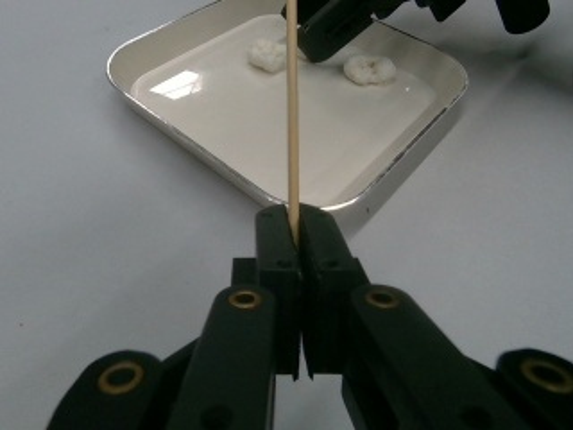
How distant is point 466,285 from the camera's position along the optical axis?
0.159 metres

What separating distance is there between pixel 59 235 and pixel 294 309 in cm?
11.8

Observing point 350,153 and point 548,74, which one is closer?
point 350,153

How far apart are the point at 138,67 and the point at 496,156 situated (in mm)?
195

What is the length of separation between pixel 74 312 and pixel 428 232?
0.477 ft

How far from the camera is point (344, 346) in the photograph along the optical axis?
0.074 meters

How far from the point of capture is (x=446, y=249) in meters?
0.169

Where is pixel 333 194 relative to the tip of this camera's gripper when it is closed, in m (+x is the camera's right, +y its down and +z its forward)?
(0.022, -0.017, 0.064)

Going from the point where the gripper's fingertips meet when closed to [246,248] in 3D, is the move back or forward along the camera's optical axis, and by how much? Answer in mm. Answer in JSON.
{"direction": "forward", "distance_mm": 43}

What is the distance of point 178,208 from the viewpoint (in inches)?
6.45

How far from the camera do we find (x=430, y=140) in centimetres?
20.9

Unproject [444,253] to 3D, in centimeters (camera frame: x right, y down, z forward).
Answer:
(6.5, 1.6, 16.7)

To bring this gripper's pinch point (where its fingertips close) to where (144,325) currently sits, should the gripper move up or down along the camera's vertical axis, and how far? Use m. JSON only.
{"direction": "down", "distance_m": 0.031}

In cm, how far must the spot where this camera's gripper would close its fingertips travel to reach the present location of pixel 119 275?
7.1

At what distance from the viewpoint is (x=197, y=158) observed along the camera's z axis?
0.598ft

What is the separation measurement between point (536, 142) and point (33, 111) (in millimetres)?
264

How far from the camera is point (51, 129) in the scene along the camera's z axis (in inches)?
7.18

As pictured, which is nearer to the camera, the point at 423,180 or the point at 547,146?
the point at 423,180

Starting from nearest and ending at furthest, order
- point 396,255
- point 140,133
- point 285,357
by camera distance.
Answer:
point 285,357 < point 396,255 < point 140,133

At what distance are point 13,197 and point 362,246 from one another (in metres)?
0.150

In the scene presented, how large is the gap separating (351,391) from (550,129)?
8.54 inches

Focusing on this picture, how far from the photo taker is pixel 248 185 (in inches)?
6.02

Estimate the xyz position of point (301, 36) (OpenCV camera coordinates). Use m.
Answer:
(0.008, -0.097, 0.212)

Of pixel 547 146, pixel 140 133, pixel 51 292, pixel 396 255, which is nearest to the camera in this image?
pixel 51 292

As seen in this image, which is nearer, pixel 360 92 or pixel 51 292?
pixel 51 292

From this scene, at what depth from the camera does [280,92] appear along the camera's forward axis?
0.216m

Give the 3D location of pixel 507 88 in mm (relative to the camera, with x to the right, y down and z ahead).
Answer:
(132, -76, 245)
